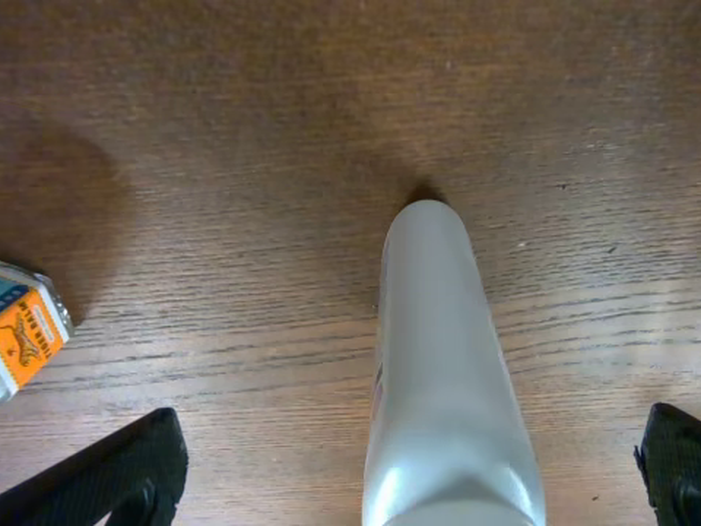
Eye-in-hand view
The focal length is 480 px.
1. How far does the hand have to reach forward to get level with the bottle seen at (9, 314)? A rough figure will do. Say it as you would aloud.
fifty-one millimetres
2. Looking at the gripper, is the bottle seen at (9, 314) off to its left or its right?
left
